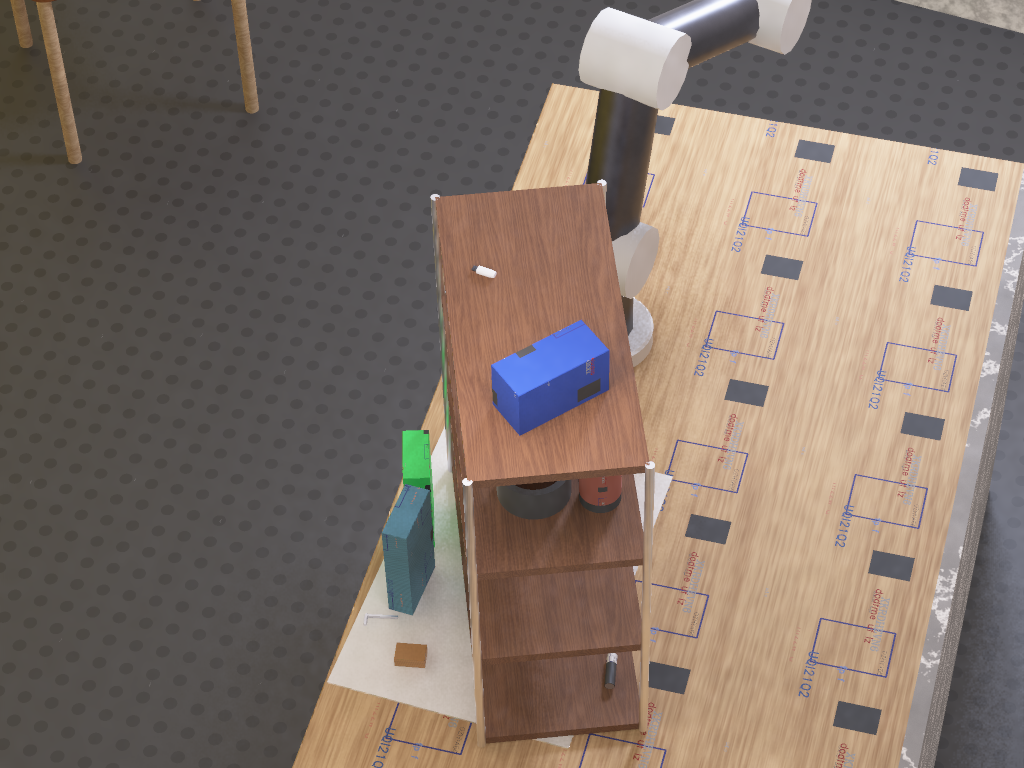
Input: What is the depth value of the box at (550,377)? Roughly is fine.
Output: about 3.2 m
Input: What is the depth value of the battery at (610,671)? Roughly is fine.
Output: about 3.6 m
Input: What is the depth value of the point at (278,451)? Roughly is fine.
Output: about 5.0 m
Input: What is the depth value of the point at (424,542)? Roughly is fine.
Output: about 3.7 m
